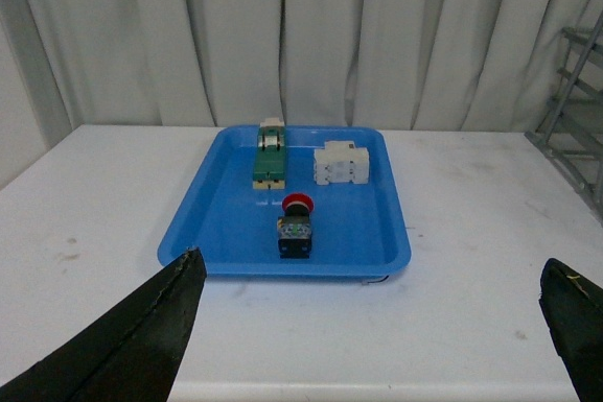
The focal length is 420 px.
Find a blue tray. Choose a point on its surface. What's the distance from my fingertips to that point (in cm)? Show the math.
Where the fingertips would meet: pixel (364, 254), depth ~ 10.2 cm
Blue tray: pixel (225, 217), depth ~ 53.3 cm
Ahead = object depth - fingertip depth = 53.3 - 10.2 = 43.1 cm
Right of the fingertips ~ -14.0 cm
Down from the fingertips ~ 4.4 cm
Straight-line distance = sqrt(ahead**2 + right**2 + down**2) = sqrt(43.1**2 + (-14.0)**2 + 4.4**2) = 45.5 cm
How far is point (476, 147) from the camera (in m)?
0.72
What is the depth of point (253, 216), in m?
0.54
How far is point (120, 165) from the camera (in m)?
0.65
